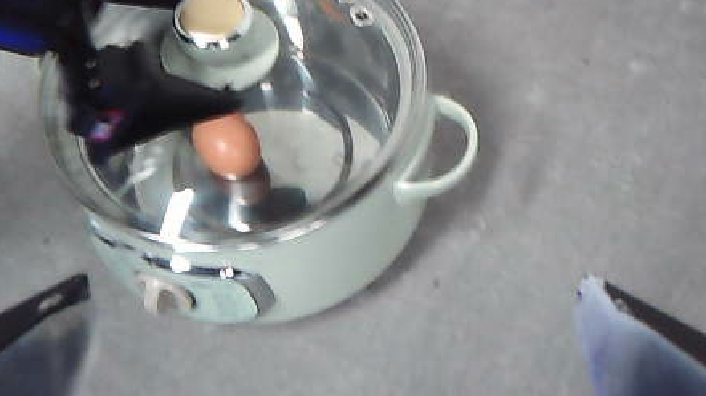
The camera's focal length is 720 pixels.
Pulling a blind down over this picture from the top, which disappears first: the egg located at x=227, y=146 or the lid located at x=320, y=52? the lid
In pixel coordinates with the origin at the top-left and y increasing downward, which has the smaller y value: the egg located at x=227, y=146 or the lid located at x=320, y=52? the lid
